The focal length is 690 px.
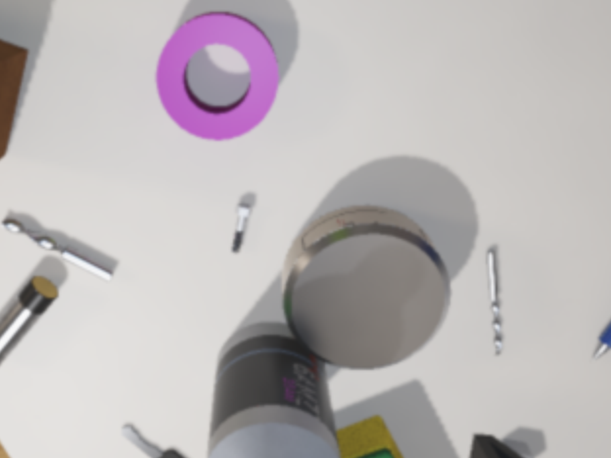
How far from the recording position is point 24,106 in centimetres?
34.0

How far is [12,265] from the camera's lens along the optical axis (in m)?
0.371

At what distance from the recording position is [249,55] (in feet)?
1.054

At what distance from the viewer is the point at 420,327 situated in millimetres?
362

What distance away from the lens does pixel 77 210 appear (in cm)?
36.2

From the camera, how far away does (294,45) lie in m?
0.340

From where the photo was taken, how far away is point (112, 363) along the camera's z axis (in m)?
0.399

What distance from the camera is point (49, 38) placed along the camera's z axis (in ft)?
1.080
